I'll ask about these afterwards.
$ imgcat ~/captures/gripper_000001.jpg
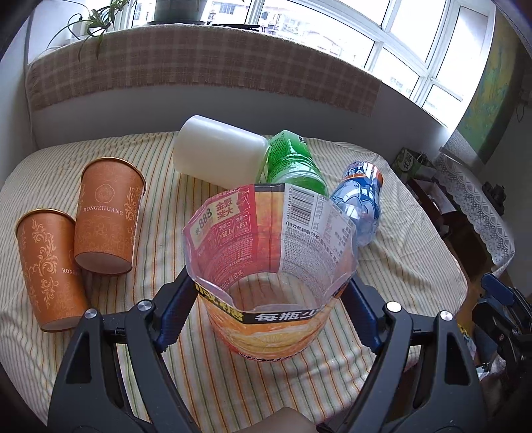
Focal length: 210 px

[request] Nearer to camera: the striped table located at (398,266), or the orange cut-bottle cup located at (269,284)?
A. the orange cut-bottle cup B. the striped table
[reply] A
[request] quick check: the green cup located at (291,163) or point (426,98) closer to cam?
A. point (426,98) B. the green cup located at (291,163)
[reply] B
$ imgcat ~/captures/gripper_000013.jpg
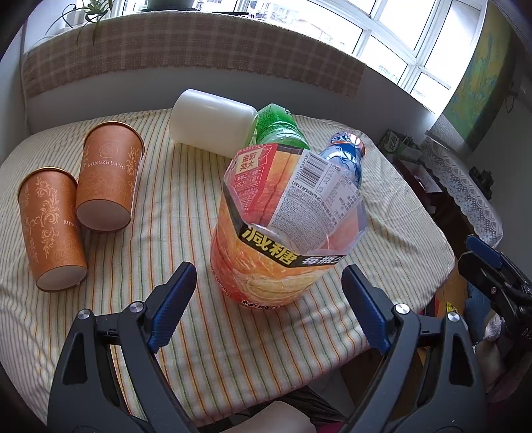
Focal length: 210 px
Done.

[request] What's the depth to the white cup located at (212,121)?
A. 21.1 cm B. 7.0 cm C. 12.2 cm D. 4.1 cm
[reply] A
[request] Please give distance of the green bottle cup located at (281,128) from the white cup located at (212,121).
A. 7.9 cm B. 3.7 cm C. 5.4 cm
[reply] A
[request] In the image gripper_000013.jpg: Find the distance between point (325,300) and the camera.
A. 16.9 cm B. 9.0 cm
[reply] A
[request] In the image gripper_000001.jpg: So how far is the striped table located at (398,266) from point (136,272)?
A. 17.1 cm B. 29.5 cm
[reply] B
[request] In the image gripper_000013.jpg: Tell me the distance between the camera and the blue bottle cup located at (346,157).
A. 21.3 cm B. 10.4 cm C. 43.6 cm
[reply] A
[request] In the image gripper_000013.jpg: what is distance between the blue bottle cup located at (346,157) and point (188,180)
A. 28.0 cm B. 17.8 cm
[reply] B
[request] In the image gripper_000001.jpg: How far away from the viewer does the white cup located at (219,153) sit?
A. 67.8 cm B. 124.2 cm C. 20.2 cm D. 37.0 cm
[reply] C
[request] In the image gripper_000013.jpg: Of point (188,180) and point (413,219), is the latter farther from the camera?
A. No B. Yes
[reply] B
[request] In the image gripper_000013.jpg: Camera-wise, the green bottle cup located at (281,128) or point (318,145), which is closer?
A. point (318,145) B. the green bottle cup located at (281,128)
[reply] B
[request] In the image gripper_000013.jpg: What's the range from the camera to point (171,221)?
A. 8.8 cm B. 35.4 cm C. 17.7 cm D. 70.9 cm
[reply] C
